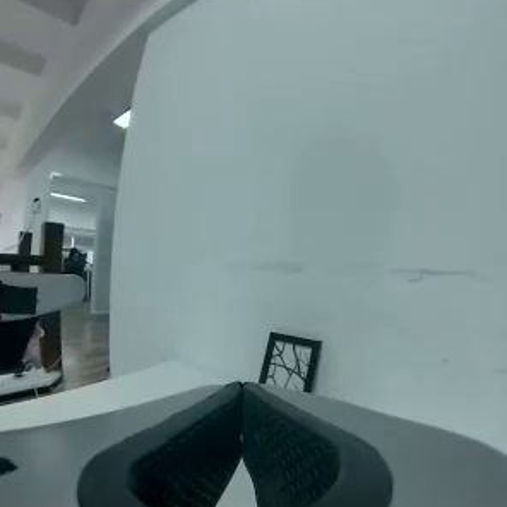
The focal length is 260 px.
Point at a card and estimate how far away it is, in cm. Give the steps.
Position in the image: (290, 363)
Edge pixels: (264, 357), (317, 367)
Apparent size = sqrt((317 - 264)^2 + (367 - 357)^2) = 54 px
Real size ≈ 10.8 cm
Distance = focal length * real size / apparent size = 260 * 10.8 / 54 = 52.0 cm
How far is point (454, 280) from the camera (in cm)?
35.4
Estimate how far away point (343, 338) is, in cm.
45.3
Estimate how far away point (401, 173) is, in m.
0.411
